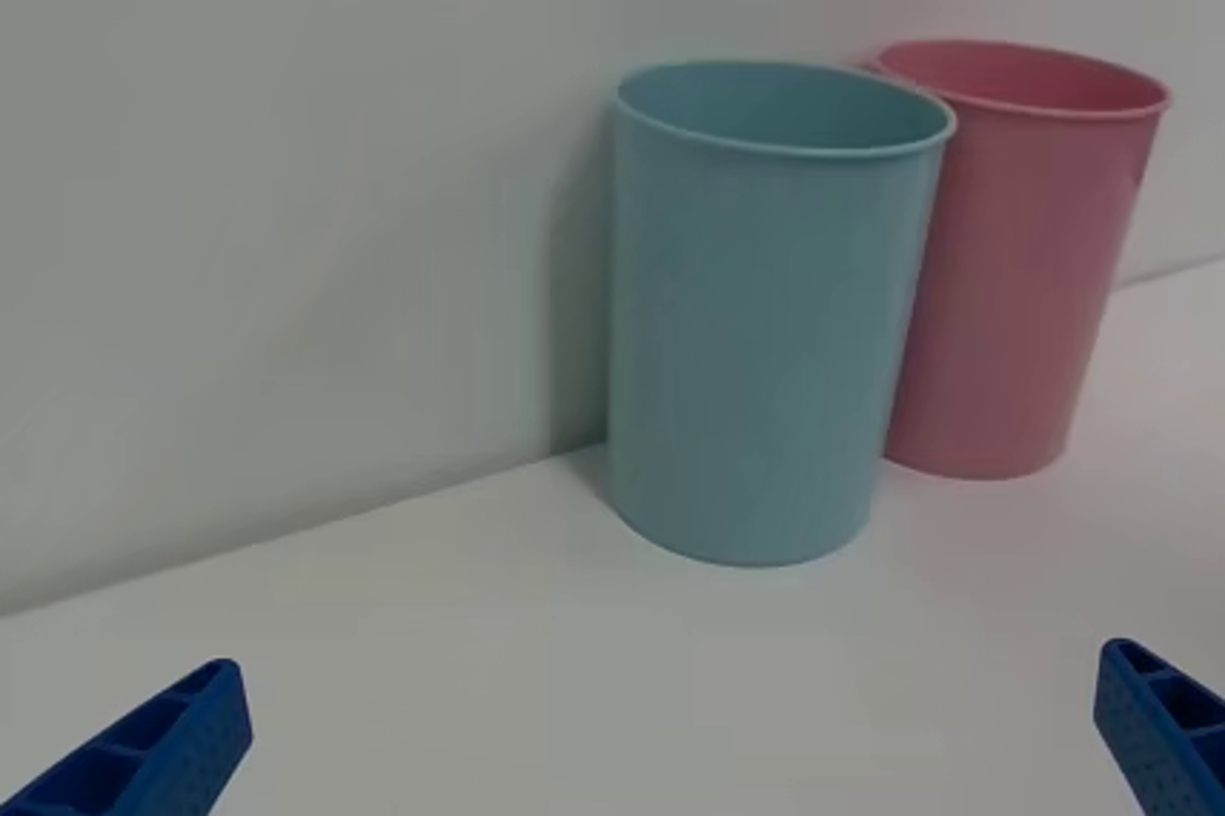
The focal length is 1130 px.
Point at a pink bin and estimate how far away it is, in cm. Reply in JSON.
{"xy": [1043, 178], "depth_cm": 57.1}
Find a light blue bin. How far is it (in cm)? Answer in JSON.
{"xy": [765, 267], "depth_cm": 49.5}
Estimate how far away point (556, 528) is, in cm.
59.2
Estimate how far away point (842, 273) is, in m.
0.502
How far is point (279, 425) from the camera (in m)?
0.552
